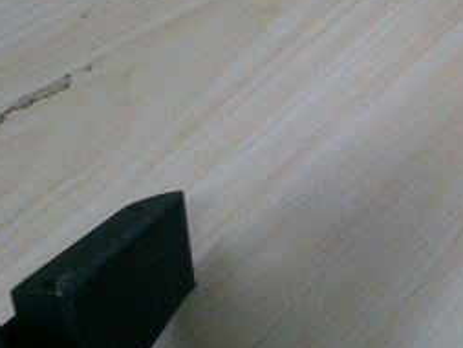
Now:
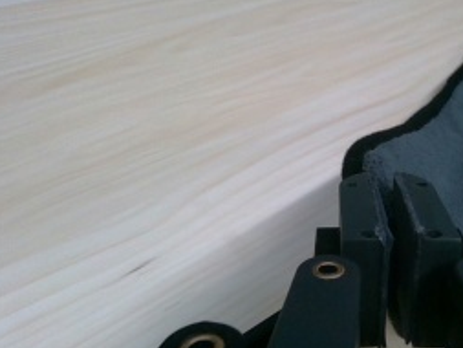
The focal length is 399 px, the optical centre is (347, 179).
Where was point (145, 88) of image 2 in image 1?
out of view
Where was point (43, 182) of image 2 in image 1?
out of view
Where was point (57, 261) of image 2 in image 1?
out of view
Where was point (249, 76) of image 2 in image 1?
out of view
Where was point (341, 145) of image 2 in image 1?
out of view
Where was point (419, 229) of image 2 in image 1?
on the gripper
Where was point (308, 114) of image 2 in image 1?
out of view
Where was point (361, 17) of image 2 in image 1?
out of view
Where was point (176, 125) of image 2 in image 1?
out of view
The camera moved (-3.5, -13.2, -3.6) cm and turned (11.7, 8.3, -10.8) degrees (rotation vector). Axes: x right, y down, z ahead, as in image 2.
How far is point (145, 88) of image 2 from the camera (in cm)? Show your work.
Same point in image 1: out of view, so can't triangulate
Estimated depth ≈ 26.5 cm
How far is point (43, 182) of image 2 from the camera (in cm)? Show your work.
Same point in image 1: out of view, so can't triangulate
Estimated depth ≈ 20.9 cm
